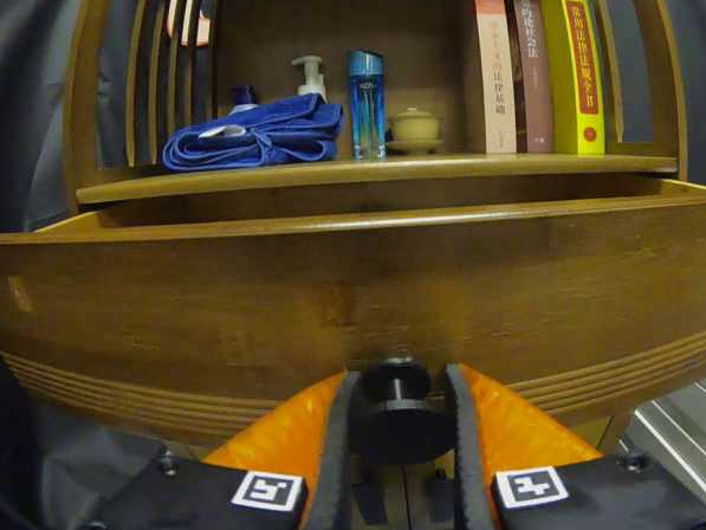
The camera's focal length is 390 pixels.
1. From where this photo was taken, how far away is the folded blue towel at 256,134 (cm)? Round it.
about 36 cm
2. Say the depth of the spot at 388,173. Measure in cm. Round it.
about 27 cm
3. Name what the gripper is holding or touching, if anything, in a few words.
The drawer's round dark knob
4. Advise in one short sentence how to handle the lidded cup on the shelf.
Lift it gently and keep it upright so the lid doesn't slide off.
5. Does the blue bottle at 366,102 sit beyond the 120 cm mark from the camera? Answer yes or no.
no
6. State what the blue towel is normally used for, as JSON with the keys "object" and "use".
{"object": "blue towel", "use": "drying or wiping things"}
